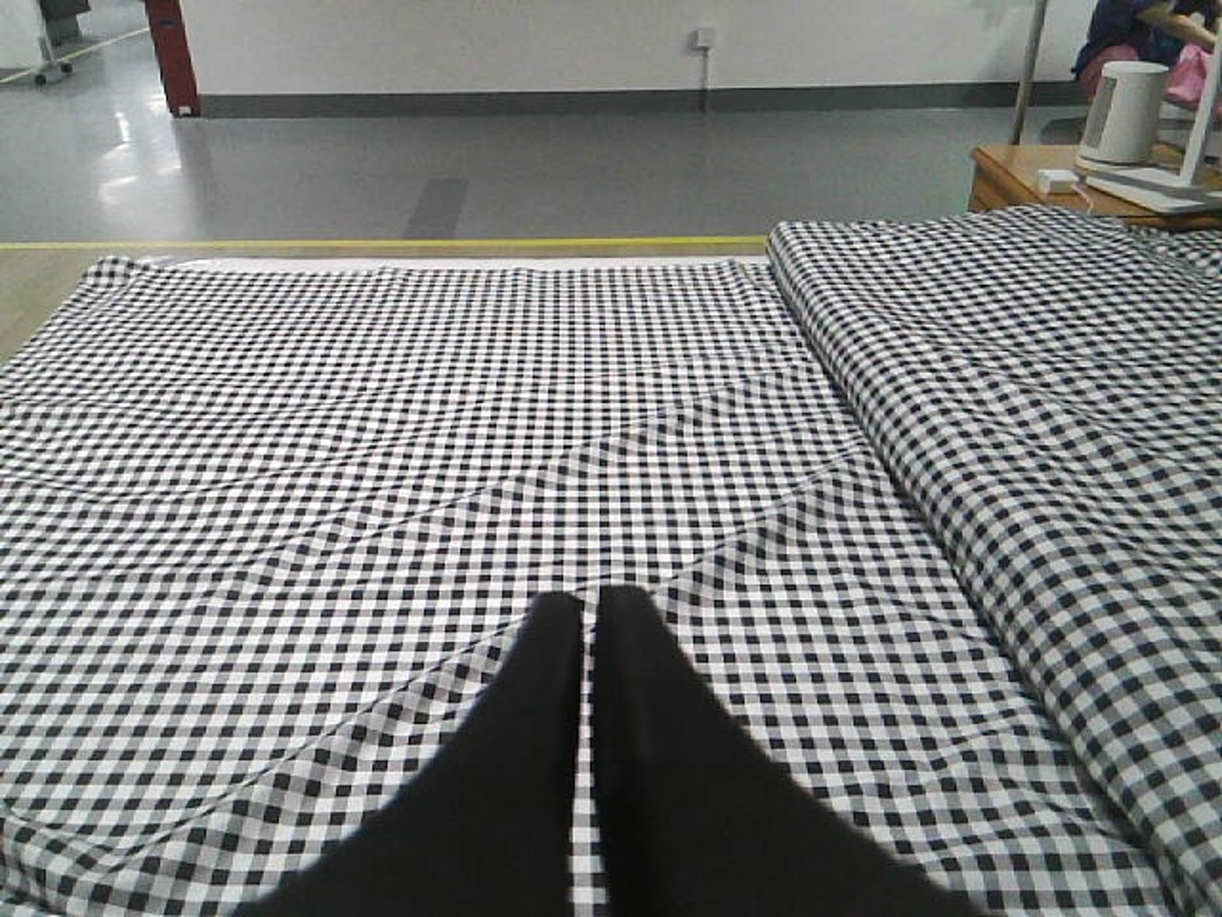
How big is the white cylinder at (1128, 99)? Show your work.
Real span ≈ 20.4 cm
Opposite edges: (1111, 162), (1140, 61)
Span in the image = √((1140 − 1111)² + (162 − 61)²) = 105 px
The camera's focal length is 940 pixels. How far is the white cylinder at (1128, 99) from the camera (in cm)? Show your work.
Depth = focal length × real span ÷ span in the image = 940 × 20.4 ÷ 105 = 182.6 cm
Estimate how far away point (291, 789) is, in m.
0.61
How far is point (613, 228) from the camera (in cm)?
332.3
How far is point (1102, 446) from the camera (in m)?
0.82
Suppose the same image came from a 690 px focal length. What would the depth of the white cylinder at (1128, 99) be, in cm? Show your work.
Depth = focal length × real span ÷ span in the image = 690 × 20.4 ÷ 105 = 134.1 cm
